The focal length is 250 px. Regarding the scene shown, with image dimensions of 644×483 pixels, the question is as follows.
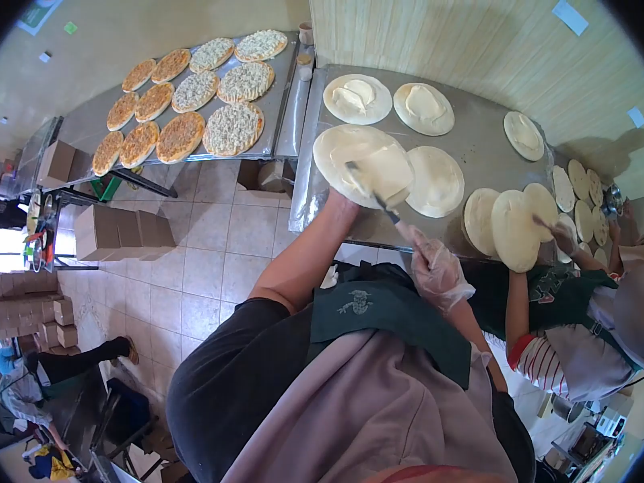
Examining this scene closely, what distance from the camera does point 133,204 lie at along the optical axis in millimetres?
1419

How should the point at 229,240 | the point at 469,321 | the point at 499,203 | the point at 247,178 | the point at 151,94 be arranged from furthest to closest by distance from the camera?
the point at 229,240 > the point at 247,178 > the point at 151,94 > the point at 499,203 > the point at 469,321

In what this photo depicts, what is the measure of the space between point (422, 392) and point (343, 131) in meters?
0.440

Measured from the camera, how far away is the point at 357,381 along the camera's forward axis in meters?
0.182

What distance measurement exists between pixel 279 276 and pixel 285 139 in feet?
1.563

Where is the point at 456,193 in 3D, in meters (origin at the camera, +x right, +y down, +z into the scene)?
(0.374, -0.137, 0.607)

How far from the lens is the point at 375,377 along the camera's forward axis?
0.194 metres

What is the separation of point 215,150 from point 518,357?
38.00 inches

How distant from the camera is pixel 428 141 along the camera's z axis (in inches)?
25.13

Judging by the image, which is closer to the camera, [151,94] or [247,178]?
[151,94]

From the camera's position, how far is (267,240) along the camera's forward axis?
1.362 metres

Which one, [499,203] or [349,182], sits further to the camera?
[499,203]

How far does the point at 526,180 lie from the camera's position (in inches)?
23.58

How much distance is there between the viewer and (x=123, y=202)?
4.720ft

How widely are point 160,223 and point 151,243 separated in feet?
0.611

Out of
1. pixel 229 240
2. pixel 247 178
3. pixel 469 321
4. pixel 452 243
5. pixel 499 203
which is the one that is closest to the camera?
pixel 469 321

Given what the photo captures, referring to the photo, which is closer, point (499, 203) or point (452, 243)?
point (499, 203)

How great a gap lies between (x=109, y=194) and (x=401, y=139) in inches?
81.31

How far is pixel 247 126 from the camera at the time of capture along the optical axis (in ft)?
2.094

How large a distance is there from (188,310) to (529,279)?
5.598 feet

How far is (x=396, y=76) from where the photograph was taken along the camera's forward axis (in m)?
0.670

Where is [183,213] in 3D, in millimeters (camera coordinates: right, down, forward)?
(-906, -190, 1433)

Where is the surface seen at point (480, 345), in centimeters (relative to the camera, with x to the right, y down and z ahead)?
(25.4, 16.1, 30.9)
